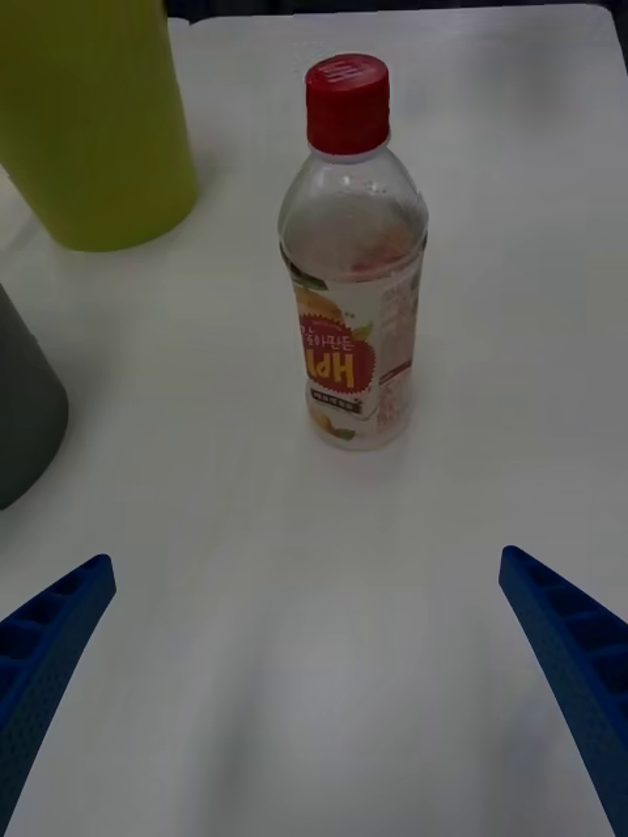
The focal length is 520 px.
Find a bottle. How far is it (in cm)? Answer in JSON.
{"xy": [351, 256], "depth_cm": 21.3}
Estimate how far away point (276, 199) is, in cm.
49.9
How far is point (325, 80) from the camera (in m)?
0.179
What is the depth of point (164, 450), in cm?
34.7
